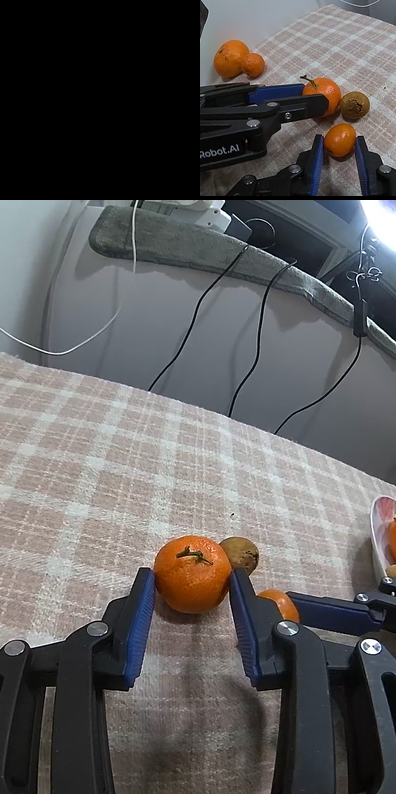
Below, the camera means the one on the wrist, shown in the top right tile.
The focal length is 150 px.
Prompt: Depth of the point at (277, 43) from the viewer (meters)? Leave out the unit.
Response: 0.281

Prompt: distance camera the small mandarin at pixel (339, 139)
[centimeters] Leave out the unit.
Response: 10.7

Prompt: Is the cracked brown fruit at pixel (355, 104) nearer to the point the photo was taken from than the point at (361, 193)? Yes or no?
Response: No.

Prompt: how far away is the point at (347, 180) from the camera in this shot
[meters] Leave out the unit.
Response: 0.107

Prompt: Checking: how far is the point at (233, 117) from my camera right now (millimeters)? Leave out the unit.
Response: 82

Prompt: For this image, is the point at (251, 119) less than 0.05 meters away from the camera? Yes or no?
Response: No.

